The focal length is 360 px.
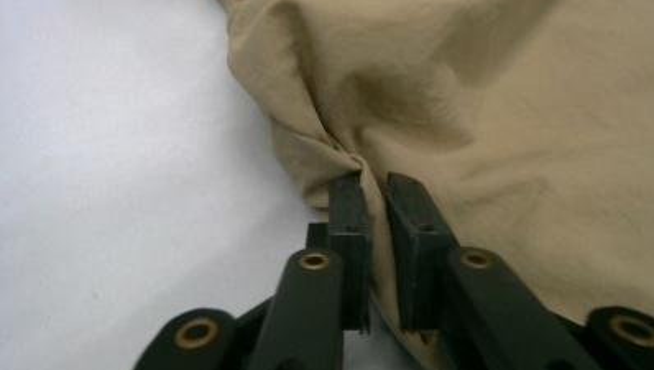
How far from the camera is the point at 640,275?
8.4 centimetres

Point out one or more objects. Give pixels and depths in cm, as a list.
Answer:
- shorts (520, 111): 11.5 cm

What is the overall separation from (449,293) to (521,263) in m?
0.032

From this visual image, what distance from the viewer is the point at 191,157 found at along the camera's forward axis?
128mm

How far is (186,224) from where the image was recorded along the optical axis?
0.115 m

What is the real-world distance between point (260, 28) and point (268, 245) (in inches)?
2.44

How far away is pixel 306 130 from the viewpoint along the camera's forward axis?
0.308 feet

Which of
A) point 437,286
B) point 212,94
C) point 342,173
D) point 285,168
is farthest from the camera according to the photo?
point 212,94

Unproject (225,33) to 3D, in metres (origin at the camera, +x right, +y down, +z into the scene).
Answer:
(-0.045, -0.067, 0.159)

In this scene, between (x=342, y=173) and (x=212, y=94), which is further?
(x=212, y=94)

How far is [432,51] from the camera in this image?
97mm

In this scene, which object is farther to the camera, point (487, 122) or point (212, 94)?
point (212, 94)

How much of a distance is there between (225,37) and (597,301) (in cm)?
16.2

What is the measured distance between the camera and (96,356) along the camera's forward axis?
0.097 m

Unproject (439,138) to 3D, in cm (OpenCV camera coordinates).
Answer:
(3.3, -1.4, 10.4)

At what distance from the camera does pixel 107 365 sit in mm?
96

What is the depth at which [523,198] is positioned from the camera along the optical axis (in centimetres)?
9.4

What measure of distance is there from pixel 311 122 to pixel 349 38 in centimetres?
2.4
